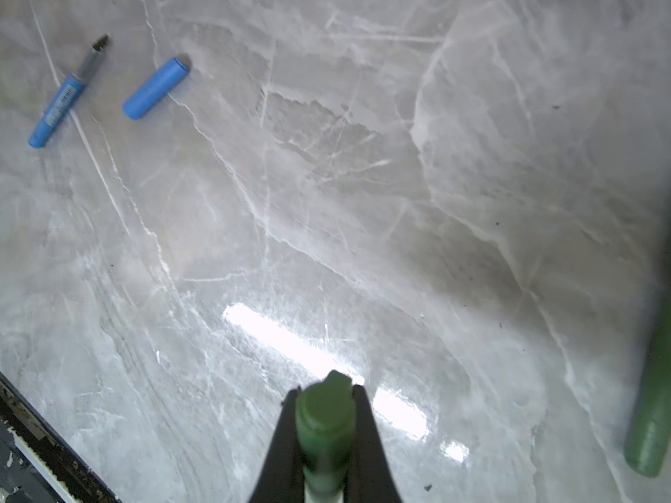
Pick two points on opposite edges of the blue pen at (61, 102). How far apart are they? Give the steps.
Physical size: about 11.9 cm
Edge pixels: (31, 146), (108, 37)
Apparent size = sqrt((108 - 31)^2 + (146 - 37)^2) = 133 px
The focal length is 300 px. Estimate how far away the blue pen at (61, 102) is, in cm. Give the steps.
Distance = focal length * physical size / apparent size = 300 * 11.9 / 133 = 26.8 cm
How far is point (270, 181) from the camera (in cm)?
19.1
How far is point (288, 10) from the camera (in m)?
0.183
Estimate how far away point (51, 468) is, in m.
0.285
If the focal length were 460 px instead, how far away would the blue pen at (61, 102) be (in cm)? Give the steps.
Distance = focal length * physical size / apparent size = 460 * 11.9 / 133 = 41.2 cm
